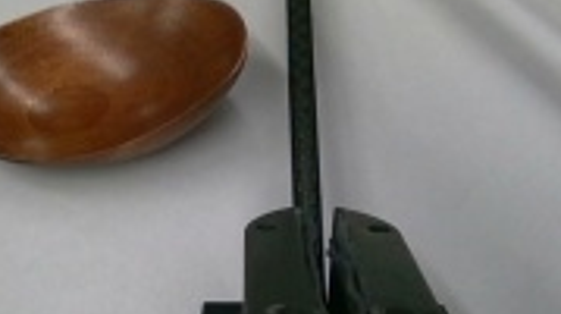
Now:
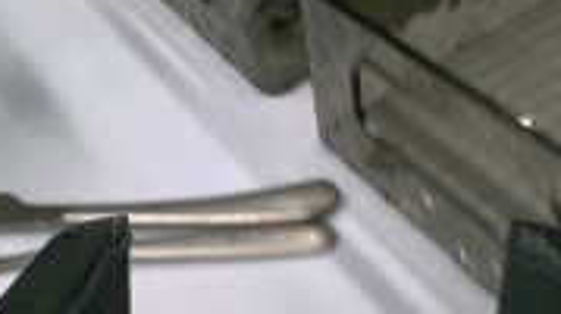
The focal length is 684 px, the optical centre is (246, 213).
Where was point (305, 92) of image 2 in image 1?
out of view
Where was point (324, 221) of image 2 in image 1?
out of view
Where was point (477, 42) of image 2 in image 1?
out of view
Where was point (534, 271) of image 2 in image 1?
on the gripper
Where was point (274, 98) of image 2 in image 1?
out of view
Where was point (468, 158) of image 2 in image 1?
out of view
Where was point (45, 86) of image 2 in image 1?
out of view
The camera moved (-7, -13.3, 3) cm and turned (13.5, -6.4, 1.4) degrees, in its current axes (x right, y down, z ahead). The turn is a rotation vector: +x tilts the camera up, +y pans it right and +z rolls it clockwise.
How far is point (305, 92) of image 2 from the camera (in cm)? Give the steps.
Match in image 1: out of view, so can't triangulate
Estimated depth ≈ 30.0 cm
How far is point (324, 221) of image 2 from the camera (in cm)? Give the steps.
Match in image 1: out of view, so can't triangulate
Estimated depth ≈ 24.9 cm
